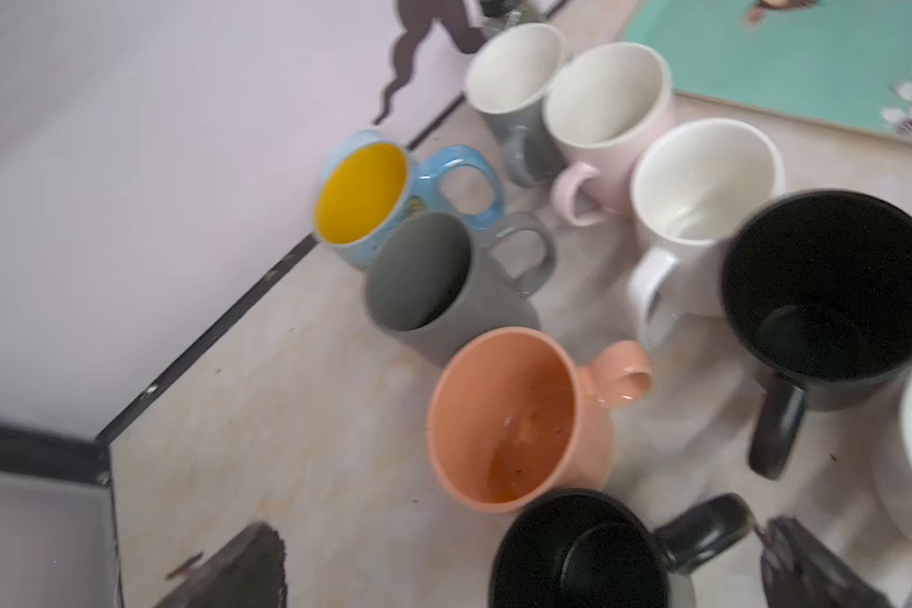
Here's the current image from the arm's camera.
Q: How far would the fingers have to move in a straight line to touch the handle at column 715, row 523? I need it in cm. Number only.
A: 16.9
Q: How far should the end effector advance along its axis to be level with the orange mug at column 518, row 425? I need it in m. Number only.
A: 0.200
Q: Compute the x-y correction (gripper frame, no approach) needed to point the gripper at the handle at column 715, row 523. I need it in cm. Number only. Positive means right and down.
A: 9.2, 10.9
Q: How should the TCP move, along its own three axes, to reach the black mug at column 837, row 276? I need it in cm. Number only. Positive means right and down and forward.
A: 17.9, 4.1, 18.1
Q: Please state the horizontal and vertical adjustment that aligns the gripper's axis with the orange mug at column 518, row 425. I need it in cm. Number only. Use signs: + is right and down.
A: 0.6, 15.5
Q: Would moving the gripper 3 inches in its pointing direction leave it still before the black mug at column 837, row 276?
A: Yep
